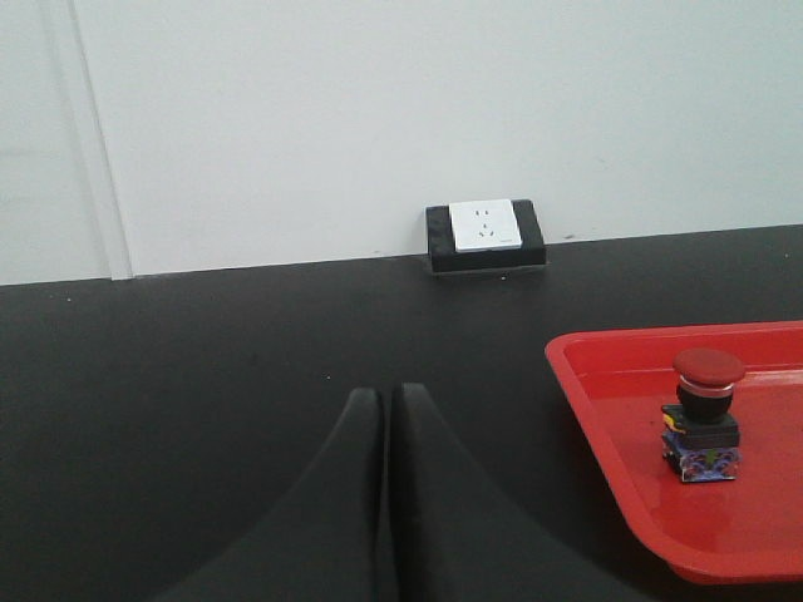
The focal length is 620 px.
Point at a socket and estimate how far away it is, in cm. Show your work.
Pixel: (483, 225)
Edges: (452, 228), (516, 223)
Size in pixels = sqrt((516 - 452)**2 + (228 - 223)**2) = 64 px
True size ~ 8.6 cm
Distance = focal length * true size / size in pixels = 620 * 8.6 / 64 = 83.3 cm
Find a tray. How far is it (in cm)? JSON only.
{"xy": [725, 532], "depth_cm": 34.5}
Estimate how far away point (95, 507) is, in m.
0.418
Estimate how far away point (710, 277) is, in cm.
72.1
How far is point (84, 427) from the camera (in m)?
0.517
